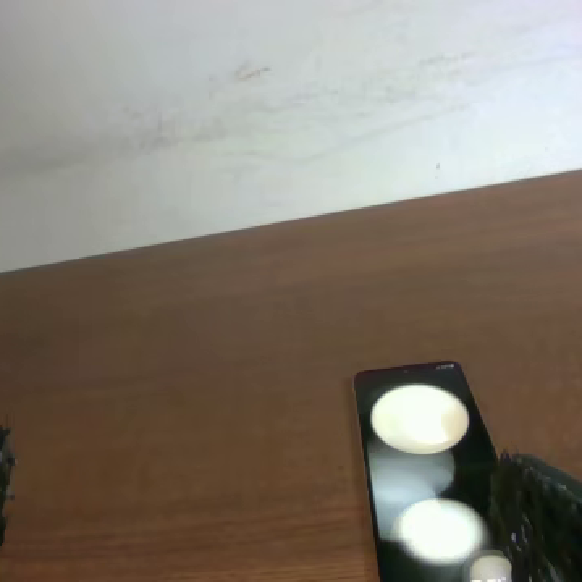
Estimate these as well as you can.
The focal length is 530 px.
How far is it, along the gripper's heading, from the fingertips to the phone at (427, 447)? about 0.158 m
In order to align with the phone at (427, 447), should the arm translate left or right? right
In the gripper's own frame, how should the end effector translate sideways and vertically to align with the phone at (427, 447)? right 0.095 m, then down 0.138 m
